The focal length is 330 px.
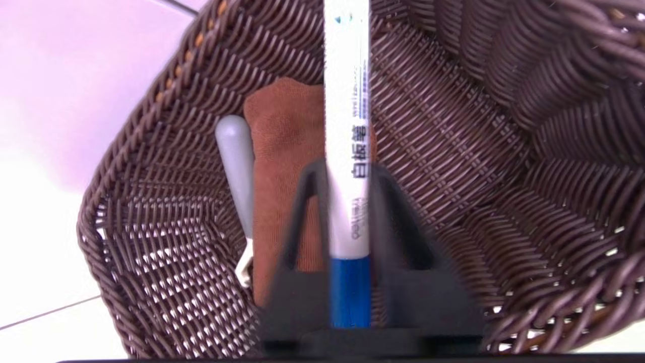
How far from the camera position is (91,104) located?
194 millimetres

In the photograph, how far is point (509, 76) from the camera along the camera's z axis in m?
0.153

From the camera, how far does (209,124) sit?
0.219 metres

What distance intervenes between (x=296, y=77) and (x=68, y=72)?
0.129 metres

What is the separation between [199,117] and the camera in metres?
0.208

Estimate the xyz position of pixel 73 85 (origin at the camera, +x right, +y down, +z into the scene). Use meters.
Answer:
(-0.138, -0.054, 0.178)

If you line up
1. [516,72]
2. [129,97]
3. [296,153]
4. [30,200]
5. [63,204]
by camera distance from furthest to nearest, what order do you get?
[63,204] > [30,200] > [129,97] > [296,153] > [516,72]

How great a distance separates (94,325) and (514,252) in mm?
486

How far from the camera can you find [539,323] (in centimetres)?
10.5

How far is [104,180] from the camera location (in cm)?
21.7

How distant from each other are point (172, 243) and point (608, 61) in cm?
28.8

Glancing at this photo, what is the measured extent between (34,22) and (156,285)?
0.181 metres

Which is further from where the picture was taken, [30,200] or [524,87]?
[30,200]

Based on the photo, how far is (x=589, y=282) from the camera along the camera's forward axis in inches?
3.97

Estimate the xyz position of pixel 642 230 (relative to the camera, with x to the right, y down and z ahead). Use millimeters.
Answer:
(95, 14, 95)

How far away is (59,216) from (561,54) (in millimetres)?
348

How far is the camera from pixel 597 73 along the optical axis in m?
0.102

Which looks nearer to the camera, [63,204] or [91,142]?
[91,142]

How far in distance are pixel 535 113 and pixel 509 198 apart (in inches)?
1.85

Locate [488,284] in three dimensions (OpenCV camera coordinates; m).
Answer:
(0.069, 0.042, 0.134)

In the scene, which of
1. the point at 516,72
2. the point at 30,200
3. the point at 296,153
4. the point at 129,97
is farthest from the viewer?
the point at 30,200

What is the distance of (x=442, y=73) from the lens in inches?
7.93
